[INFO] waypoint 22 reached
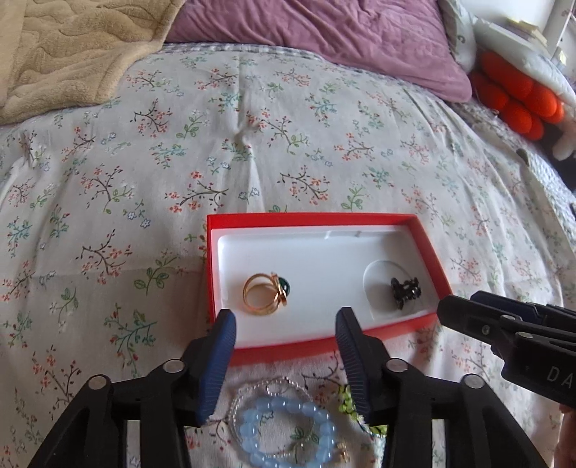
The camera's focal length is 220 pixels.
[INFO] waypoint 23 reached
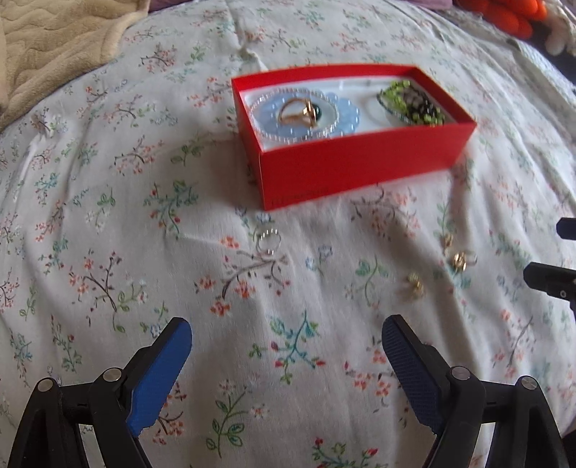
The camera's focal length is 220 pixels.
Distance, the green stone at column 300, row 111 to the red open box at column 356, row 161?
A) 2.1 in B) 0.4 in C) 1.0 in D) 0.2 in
A)

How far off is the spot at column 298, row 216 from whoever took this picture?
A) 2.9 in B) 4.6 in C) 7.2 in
C)

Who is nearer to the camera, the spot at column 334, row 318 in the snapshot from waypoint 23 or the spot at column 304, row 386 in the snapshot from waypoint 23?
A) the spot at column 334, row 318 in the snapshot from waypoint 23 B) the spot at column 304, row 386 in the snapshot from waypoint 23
B)

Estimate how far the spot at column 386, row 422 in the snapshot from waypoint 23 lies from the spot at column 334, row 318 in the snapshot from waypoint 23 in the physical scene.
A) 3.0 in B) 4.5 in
A)

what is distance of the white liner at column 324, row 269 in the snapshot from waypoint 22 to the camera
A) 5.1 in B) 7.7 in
B)

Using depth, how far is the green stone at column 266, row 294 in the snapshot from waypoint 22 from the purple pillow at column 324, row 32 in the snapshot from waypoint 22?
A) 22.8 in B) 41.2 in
A)

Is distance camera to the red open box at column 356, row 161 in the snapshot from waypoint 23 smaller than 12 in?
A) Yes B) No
A)

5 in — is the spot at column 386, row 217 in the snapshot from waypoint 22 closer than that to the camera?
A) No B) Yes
A)

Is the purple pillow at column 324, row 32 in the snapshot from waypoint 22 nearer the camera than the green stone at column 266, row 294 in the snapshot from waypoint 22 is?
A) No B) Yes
A)

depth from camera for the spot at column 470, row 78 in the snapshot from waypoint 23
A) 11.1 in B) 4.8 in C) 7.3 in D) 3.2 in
A)

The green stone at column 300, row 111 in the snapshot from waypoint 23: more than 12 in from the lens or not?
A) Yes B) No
B)

